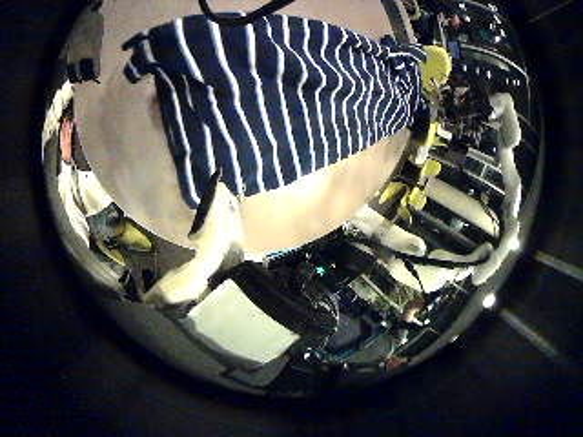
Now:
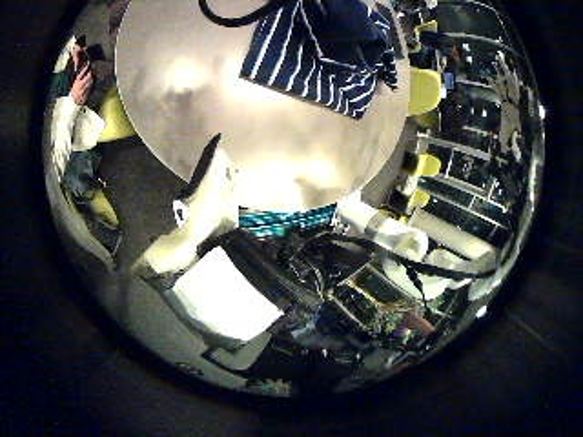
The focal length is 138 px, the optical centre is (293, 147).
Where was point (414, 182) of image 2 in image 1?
[425, 152]
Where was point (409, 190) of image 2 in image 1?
[420, 160]
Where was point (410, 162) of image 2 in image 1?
[420, 132]
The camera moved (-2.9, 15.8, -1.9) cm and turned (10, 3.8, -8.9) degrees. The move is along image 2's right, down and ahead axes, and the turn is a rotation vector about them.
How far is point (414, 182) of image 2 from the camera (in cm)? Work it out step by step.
Match in image 1: (425, 152)
Lens distortion: too large to triangulate
Depth by eye ≈ 280.6 cm
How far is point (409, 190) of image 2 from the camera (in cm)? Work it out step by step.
Match in image 1: (420, 160)
Lens distortion: too large to triangulate
Depth by eye ≈ 285.6 cm
